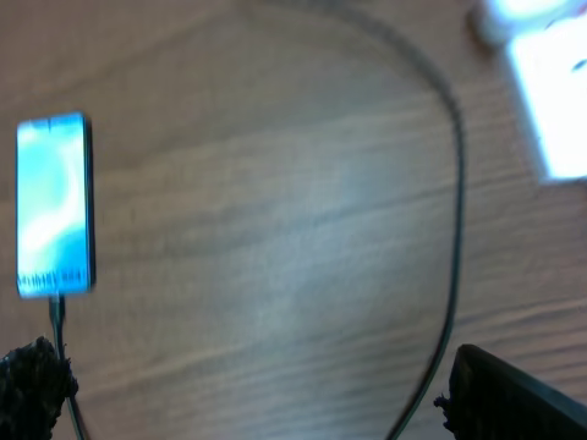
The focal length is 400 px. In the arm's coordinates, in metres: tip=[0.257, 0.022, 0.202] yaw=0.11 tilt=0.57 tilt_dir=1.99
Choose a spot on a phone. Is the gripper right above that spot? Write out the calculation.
Phone: pixel (56, 264)
Going straight down, the gripper lands at: (315, 295)
Gap right in the picture: about -0.223 m
Gap up in the picture: about 0.022 m
Picture right, in the arm's axes = (cos(yaw), sin(yaw)) = (cos(0.11), sin(0.11)) = (0.994, 0.110)
Picture up, in the arm's axes = (-sin(yaw), cos(yaw)) = (-0.110, 0.994)
Move = gap right * picture right + gap up * picture up = -0.223 * (0.994, 0.110) + 0.022 * (-0.110, 0.994) = (-0.224, -0.003) m
Goal = tip + move = (0.257, 0.022) + (-0.224, -0.003) = (0.033, 0.019) m
Distance to move = sqrt((-0.224)^2 + (-0.003)^2) = 0.224 m
Lined up (within 0.02 m)? 0.224 >= 0.02, so no
